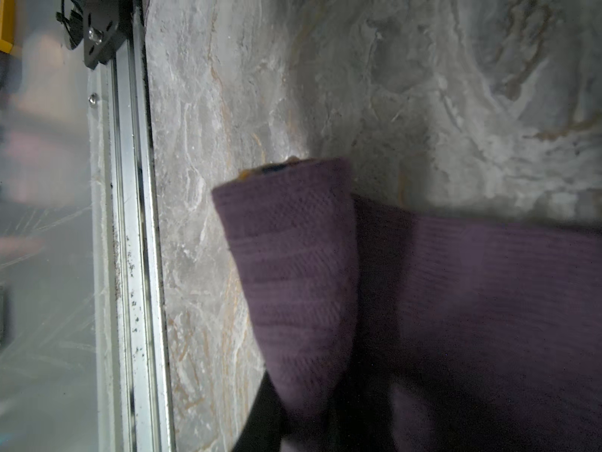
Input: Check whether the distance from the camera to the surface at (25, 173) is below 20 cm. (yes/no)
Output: No.
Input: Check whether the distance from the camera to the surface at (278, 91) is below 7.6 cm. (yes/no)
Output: No.
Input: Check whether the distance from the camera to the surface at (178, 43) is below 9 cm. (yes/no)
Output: No.
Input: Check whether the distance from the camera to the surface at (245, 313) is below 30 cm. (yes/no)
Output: Yes.
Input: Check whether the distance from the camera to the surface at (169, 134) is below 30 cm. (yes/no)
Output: Yes.
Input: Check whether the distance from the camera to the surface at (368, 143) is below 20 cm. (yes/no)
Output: Yes.
